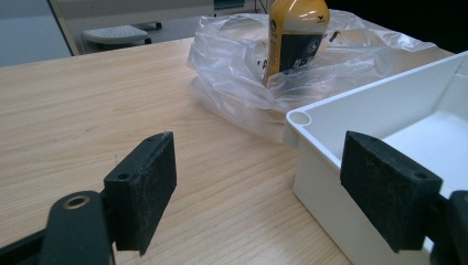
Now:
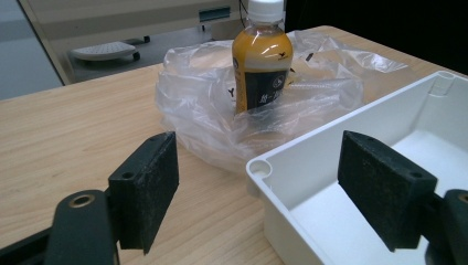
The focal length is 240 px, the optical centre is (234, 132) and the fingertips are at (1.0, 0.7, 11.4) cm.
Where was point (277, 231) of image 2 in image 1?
[312, 180]
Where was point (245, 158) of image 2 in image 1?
[284, 110]
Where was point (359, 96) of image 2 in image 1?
[391, 65]
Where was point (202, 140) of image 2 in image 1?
[239, 96]
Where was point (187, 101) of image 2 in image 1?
[223, 60]
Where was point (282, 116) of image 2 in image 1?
[318, 76]
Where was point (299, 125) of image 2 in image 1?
[335, 84]
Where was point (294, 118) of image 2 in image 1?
[330, 77]
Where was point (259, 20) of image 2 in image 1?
out of view
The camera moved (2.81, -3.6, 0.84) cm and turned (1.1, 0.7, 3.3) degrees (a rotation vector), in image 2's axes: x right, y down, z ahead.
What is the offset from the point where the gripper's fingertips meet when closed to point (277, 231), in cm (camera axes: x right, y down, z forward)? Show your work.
Match in image 1: (312, 180)
Lens distortion: small
Corrected for the turn = (312, 180) rotated by (-1.1, -0.7, -3.3) degrees = (312, 180)
Parallax in y = 180 − 231 = -51 px
Pixels from centre = 180 − 132 = 48 px
Depth = (focal length × move down − pixels from centre × move ahead) ÷ parallax = (240 × (-3.6) − 48 × 0.84) ÷ (-51) = (-864 − 40.32) ÷ (-51) = -904.32 ÷ (-51) = 17.7 cm
Right of the camera = (x − centre x) × depth ÷ focal length = (277 − 234) × 17.7 ÷ 240 = 3.2 cm
Down from the camera = (y − centre y) × depth ÷ focal length = (231 − 132) × 17.7 ÷ 240 = 7.3 cm
Offset = (right, down, depth) − fingertips = (3.2, 7.3, 17.7) − (1.0, 0.7, 11.4) = (2.2, 6.6, 6.3) cm
Would the fingertips close on that exact spot? no
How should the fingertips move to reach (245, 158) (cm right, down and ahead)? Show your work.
Match in image 1: (284, 110)
Lens distortion: small
Corrected for the turn = (284, 110) rotated by (-1.1, -0.7, -3.3) degrees = (280, 112)
Parallax in y = 112 − 158 = -46 px
Pixels from centre = 112 − 132 = -20 px
Depth = (focal length × move down − pixels from centre × move ahead) ÷ parallax = (240 × (-3.6) − (-20) × 0.84) ÷ (-46) = (-864 − (-16.8)) ÷ (-46) = -847.2 ÷ (-46) = 18.4 cm
Right of the camera = (x − centre x) × depth ÷ focal length = (245 − 234) × 18.4 ÷ 240 = 0.8 cm
Down from the camera = (y − centre y) × depth ÷ focal length = (158 − 132) × 18.4 ÷ 240 = 2.0 cm
Offset = (right, down, depth) − fingertips = (0.8, 2.0, 18.4) − (1.0, 0.7, 11.4) = (-0.2, 1.3, 7.0) cm
Would the fingertips close on that exact spot? no
